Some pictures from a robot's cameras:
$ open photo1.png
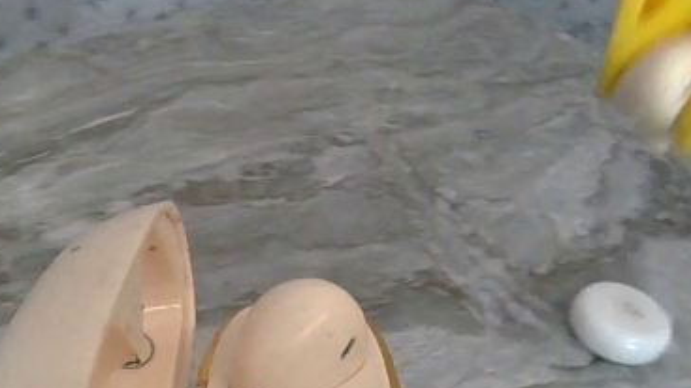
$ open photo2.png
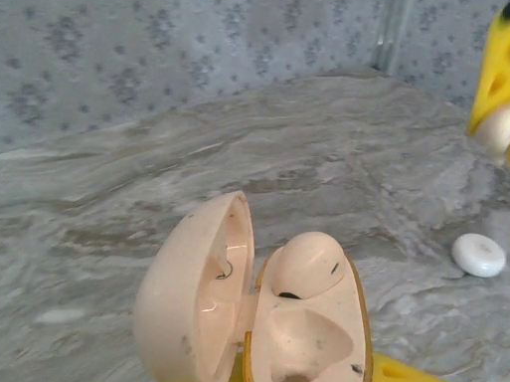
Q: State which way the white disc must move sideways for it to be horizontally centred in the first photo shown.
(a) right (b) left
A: b
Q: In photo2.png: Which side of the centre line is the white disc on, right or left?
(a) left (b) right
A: b
